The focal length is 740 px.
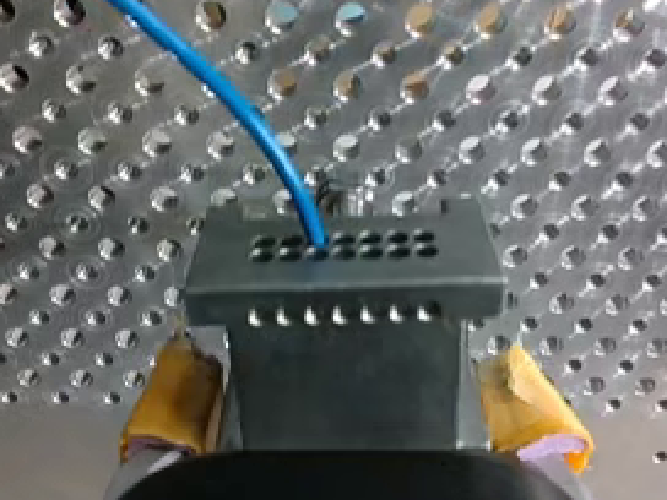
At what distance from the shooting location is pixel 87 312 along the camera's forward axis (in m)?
0.272

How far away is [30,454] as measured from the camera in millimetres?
311

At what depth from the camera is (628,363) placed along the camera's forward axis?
0.947ft

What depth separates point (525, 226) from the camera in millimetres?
253

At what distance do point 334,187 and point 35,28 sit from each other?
10.0 centimetres

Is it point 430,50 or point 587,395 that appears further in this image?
point 587,395

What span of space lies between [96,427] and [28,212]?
102mm

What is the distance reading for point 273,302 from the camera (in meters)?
0.119

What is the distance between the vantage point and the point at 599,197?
247 millimetres

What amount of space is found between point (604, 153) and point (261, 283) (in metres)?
0.160

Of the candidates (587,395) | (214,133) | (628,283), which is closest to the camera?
(214,133)

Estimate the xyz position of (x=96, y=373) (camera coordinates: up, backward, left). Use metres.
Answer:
(-0.048, -0.287, 0.092)

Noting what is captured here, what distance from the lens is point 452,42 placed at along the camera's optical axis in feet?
0.720

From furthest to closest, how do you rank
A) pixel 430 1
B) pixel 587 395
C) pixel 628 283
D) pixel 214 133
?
pixel 587 395
pixel 628 283
pixel 214 133
pixel 430 1

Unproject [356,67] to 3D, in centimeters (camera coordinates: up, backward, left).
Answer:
(5.5, -22.3, -0.7)

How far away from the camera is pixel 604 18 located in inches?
8.51

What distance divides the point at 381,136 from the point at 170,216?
0.076 m

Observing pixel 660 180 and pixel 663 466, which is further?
pixel 663 466

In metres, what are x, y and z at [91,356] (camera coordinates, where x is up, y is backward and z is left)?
(-0.041, -0.283, 0.093)

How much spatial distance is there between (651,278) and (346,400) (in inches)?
7.11

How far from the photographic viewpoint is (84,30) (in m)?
0.217

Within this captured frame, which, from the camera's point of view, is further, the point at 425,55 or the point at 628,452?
the point at 628,452

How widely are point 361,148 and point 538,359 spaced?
11.3 cm
